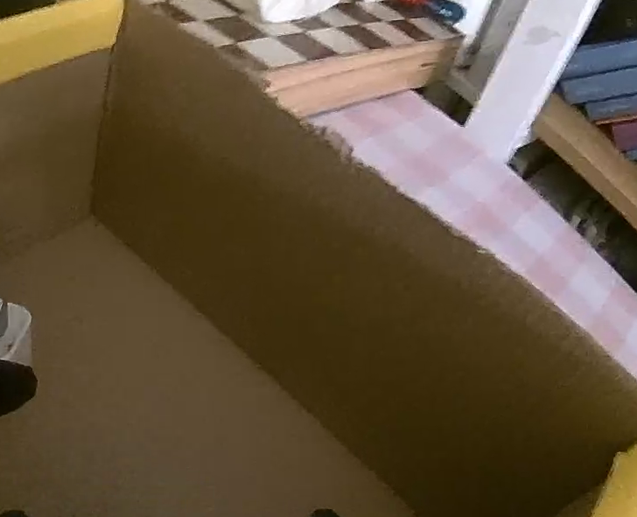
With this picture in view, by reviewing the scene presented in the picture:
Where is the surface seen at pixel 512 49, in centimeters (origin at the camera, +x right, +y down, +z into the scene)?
(14.5, -15.2, 44.5)

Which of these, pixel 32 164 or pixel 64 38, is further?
pixel 32 164

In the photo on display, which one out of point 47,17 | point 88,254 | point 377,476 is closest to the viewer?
point 47,17

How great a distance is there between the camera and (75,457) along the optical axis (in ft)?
0.711

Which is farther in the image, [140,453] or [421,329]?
[140,453]

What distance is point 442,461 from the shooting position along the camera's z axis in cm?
22.6

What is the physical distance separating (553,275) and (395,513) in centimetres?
21.7

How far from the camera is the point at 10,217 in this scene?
0.813 feet

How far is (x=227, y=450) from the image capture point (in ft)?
0.793

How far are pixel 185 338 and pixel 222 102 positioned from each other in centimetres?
10.3

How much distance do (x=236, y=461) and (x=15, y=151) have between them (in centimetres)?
14.6

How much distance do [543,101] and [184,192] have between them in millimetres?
356

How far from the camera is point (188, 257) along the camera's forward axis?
0.266 meters

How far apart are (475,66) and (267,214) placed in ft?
1.259

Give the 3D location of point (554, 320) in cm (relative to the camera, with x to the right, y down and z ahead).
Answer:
(6.8, 1.5, 17.7)

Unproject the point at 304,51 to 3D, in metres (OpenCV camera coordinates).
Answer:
(-0.004, -0.126, 0.385)

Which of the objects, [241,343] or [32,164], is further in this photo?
[241,343]

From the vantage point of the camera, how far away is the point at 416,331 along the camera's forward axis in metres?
0.208

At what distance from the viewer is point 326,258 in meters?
0.219

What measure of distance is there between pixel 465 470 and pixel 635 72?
0.390 metres

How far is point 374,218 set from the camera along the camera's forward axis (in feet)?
0.661

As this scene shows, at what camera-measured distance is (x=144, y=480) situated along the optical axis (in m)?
0.221

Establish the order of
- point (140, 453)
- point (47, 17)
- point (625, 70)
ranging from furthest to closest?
point (625, 70), point (140, 453), point (47, 17)
